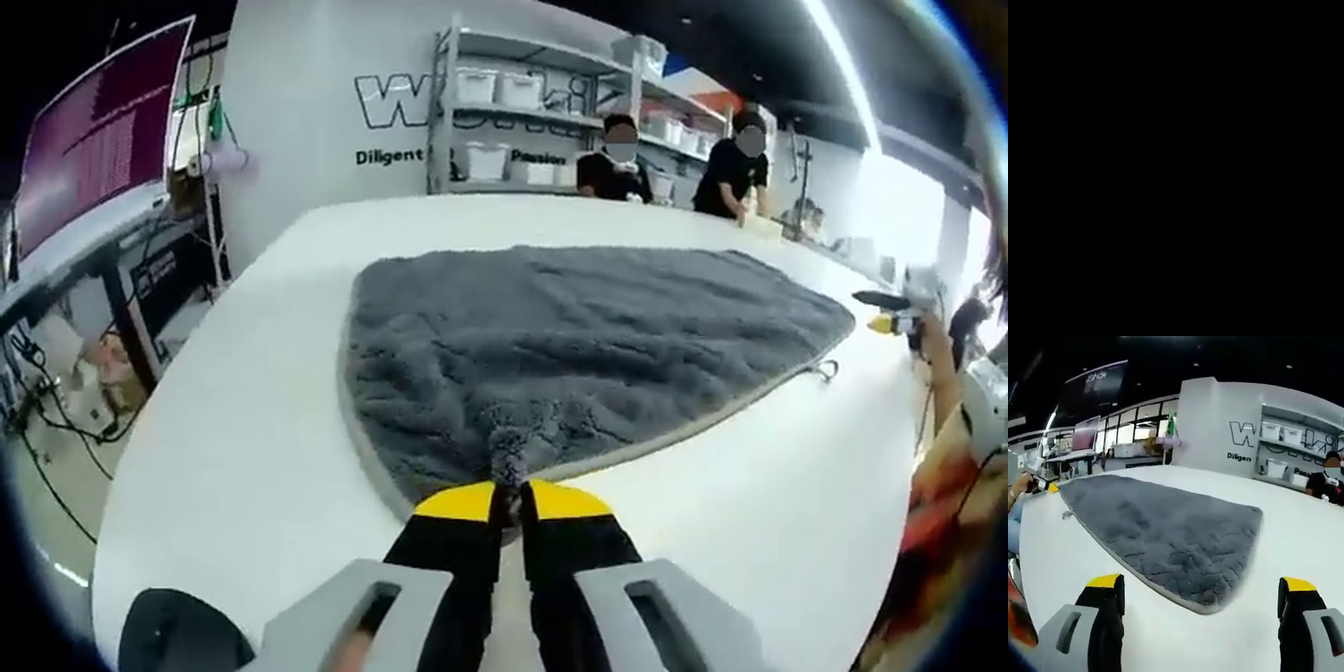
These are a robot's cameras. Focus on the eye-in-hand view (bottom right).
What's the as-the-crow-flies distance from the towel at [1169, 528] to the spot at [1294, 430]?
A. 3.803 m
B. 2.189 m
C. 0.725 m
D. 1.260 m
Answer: B. 2.189 m
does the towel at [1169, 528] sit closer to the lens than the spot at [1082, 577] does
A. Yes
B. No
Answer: B. No
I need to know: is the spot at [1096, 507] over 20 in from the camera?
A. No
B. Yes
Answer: A. No
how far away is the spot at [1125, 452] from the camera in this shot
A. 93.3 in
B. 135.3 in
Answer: A. 93.3 in
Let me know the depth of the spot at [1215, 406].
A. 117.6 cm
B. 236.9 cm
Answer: B. 236.9 cm
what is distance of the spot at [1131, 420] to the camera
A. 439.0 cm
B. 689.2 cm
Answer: A. 439.0 cm
